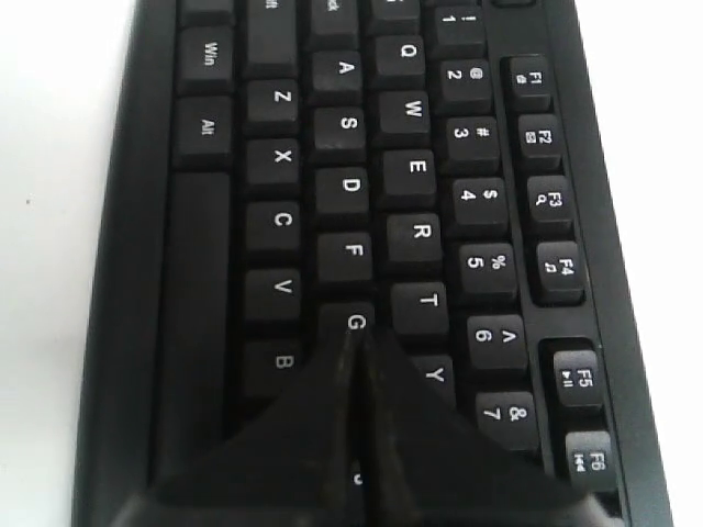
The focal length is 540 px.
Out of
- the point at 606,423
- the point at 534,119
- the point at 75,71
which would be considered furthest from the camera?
the point at 75,71

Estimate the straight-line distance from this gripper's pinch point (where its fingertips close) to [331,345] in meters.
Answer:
0.022

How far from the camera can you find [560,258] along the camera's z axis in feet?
0.475

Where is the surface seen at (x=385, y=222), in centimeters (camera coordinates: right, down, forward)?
(0.9, -0.5, 14.8)

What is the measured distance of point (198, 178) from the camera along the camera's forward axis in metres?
0.152

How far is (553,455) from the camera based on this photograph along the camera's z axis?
13.3 cm

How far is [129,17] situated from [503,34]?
12.5cm

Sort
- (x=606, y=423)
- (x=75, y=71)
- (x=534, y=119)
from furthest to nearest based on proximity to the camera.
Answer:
(x=75, y=71) > (x=534, y=119) > (x=606, y=423)

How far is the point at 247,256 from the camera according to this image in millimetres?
146

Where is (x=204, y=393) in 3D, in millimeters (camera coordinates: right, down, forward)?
(-36, 38, 135)

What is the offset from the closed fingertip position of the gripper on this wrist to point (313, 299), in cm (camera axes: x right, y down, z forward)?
(-1.1, -1.8, 2.3)

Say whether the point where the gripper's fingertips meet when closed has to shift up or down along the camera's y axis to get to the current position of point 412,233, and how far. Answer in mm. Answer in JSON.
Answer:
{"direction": "up", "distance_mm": 36}

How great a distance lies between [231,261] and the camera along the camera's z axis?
0.146 metres

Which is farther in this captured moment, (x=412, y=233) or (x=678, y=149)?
(x=678, y=149)

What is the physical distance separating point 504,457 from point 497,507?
15 millimetres

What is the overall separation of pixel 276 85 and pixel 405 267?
0.066 metres

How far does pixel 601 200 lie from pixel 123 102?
0.469 feet

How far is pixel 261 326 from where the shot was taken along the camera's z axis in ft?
0.459

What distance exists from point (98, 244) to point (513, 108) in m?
0.127

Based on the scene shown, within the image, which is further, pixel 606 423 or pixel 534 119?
pixel 534 119

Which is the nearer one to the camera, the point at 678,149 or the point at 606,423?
the point at 606,423

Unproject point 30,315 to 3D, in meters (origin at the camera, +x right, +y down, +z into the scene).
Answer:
(-0.092, 0.021, 0.158)

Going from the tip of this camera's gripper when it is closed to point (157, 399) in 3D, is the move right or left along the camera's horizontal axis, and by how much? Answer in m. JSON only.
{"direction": "left", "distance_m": 0.050}

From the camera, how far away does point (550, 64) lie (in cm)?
16.5

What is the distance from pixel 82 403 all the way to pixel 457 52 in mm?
145

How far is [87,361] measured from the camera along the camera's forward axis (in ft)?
0.480

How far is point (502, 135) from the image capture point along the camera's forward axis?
0.519 ft
